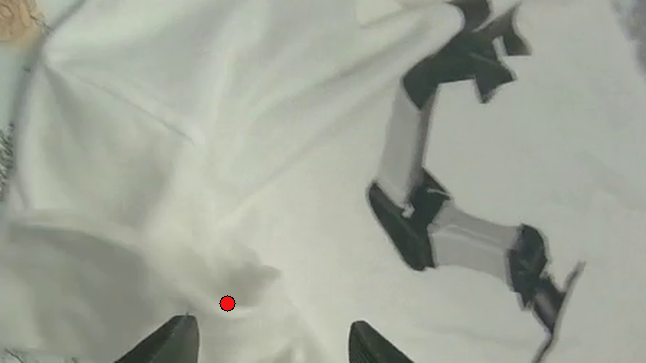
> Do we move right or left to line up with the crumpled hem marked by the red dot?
left
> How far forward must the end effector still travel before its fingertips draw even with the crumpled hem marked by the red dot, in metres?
0.09 metres
